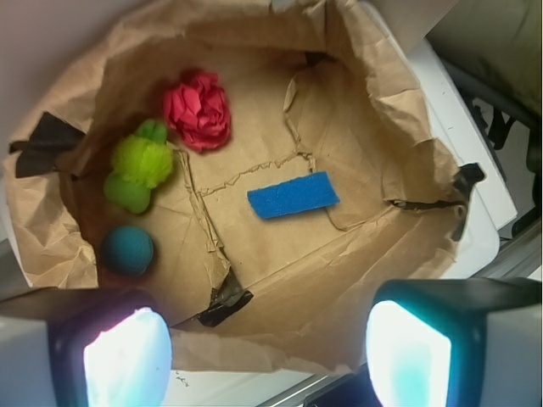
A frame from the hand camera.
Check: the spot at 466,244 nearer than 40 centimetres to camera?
Yes
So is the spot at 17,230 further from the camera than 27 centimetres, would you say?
No
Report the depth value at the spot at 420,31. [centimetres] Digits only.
23.4
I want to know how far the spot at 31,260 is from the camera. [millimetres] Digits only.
145
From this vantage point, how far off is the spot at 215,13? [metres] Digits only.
0.171
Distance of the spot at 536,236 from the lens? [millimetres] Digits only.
260
